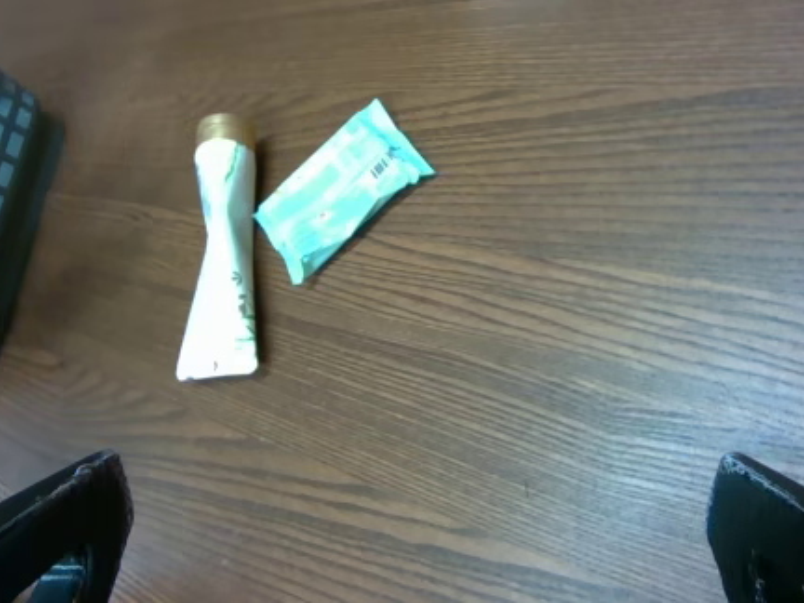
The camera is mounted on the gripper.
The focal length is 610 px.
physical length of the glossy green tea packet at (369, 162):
12.5 cm
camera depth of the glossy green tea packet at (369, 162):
44.0 cm
